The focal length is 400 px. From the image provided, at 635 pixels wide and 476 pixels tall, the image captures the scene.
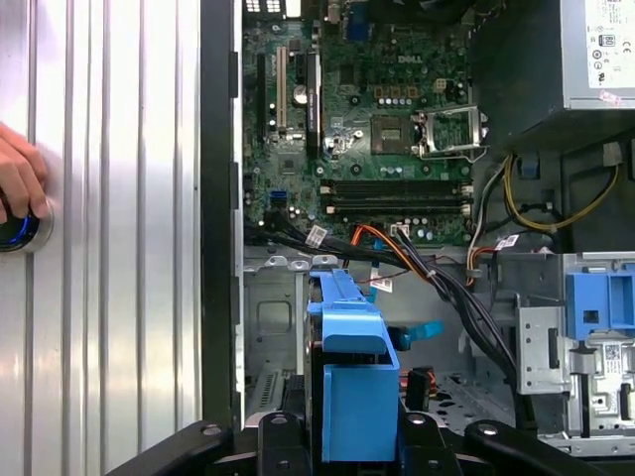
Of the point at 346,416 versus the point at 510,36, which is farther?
the point at 510,36

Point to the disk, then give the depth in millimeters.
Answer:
(352, 381), 105 millimeters

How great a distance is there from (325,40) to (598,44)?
25.1 centimetres

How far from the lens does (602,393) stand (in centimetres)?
27.4

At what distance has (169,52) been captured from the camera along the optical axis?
43.8 cm

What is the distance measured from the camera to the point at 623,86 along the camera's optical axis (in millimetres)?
286

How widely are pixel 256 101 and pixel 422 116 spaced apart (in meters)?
0.177

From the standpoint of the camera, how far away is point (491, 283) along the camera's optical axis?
1.158ft

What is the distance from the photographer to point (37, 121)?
1.409ft

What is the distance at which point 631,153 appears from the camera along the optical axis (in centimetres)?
33.6

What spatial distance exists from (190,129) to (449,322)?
14.17 inches

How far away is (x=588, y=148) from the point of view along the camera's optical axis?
1.263 ft

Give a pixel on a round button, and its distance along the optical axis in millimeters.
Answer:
(20, 231), 395 millimeters

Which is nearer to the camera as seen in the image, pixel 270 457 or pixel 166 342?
pixel 270 457

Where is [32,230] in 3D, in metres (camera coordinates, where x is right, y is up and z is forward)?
(-0.293, 0.012, 0.404)

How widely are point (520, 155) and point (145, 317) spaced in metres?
0.442

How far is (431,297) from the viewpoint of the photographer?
43.8 cm

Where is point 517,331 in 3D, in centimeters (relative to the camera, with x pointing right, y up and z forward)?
(14.3, -6.3, 27.6)

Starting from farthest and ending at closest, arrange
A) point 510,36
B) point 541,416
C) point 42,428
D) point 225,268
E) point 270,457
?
point 42,428 → point 510,36 → point 541,416 → point 225,268 → point 270,457
